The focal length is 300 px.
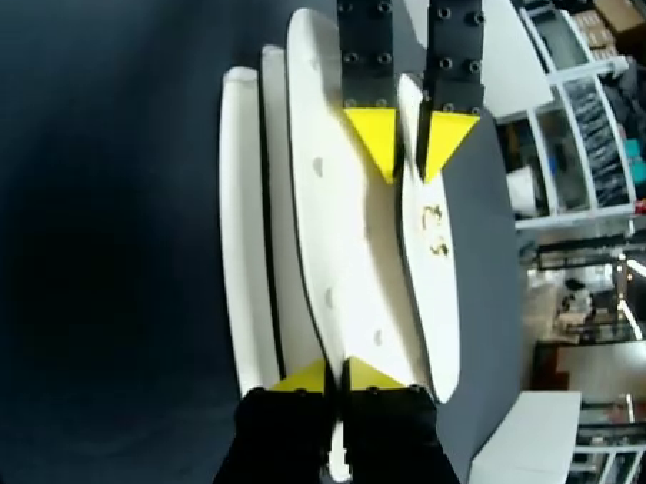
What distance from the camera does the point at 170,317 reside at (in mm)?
116

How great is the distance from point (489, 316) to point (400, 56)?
0.35 meters

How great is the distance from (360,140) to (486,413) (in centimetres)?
42.2

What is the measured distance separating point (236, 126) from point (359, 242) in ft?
0.27

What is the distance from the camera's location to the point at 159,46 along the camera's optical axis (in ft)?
0.39

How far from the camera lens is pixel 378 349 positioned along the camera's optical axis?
0.12 m

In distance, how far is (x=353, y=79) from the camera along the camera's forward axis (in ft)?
0.37

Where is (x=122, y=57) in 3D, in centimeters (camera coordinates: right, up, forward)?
(-10.1, 9.2, 10.6)

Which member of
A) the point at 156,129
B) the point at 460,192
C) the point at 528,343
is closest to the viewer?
the point at 156,129

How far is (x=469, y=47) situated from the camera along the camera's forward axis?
9.9 cm

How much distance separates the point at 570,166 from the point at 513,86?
2.40 m

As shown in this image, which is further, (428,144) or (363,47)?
(428,144)

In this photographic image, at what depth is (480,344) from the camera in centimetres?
33.0

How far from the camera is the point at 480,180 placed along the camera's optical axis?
39.2cm

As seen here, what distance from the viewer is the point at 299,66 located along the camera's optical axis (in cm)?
10.6

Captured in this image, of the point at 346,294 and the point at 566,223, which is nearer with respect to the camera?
the point at 346,294

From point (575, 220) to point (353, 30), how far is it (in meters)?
2.37

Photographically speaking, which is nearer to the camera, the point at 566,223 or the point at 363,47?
the point at 363,47

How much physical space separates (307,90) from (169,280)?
9.9 cm

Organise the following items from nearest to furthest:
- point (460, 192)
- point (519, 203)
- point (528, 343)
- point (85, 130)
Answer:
point (85, 130)
point (460, 192)
point (519, 203)
point (528, 343)

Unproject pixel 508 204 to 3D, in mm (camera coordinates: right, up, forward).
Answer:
(345, 71, 490)

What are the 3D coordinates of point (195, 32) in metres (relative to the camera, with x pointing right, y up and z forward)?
(-0.075, 0.121, 0.133)

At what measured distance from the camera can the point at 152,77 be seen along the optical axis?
117mm
